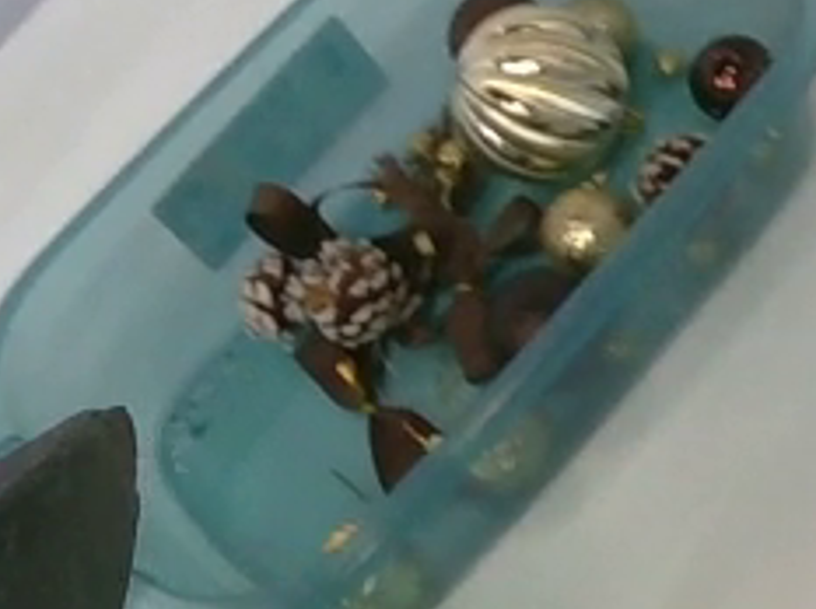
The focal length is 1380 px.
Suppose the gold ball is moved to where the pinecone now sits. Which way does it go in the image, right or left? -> left
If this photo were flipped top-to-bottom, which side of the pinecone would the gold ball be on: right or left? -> right
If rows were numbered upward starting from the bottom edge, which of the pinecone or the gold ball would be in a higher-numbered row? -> the gold ball
